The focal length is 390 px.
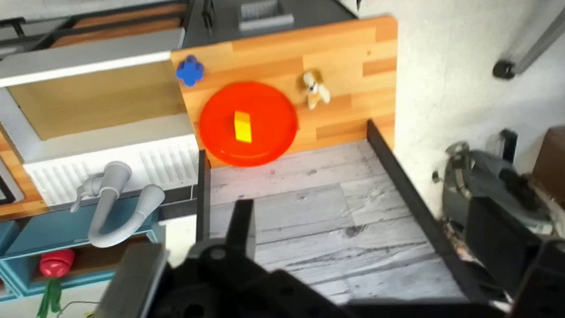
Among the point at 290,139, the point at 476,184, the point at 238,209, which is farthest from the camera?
the point at 476,184

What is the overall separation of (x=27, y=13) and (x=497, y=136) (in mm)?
1665

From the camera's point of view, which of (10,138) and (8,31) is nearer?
(10,138)

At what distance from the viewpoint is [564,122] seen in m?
1.57

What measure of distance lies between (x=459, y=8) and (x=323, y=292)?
45.39 inches

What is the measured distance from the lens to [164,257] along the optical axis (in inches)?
4.38

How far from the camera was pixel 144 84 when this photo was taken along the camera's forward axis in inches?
30.72

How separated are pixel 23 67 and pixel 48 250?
325mm

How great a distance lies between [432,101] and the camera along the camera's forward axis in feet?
4.76

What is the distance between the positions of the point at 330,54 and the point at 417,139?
0.96 meters

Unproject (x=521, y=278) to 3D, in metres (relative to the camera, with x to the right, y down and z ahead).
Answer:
(0.076, 0.038, 0.122)

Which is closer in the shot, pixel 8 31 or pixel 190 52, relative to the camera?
pixel 190 52

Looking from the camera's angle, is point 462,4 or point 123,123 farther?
point 462,4

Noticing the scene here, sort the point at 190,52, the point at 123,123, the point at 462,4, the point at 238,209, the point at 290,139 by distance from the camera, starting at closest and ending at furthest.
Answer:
the point at 238,209, the point at 190,52, the point at 290,139, the point at 123,123, the point at 462,4

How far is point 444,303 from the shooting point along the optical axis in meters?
0.09

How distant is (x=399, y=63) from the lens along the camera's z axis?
4.461 feet

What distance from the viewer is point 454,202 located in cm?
155.1

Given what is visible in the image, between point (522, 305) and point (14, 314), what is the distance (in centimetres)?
203.3

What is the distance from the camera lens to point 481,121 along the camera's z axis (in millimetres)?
1520

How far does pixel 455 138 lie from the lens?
1549 mm

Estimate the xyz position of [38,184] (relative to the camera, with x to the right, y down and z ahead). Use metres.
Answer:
(-0.458, 0.049, 0.756)

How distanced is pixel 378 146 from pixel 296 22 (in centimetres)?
27.4

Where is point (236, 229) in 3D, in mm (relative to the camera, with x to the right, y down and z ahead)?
(-15, 23, 128)
